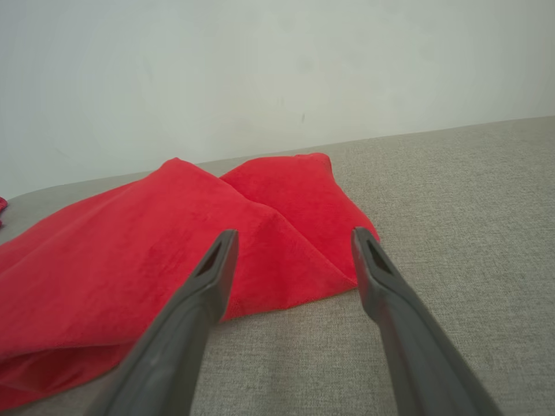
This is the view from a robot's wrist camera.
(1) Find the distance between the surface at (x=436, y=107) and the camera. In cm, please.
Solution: Roughly 46 cm.
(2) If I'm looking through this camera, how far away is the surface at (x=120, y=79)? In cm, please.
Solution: Roughly 54 cm.
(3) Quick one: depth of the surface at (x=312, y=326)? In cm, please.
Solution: Roughly 16 cm.
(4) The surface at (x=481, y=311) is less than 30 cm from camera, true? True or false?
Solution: True.
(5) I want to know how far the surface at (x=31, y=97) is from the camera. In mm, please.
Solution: Roughly 596 mm.
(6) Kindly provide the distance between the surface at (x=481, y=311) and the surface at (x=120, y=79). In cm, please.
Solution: Roughly 63 cm.
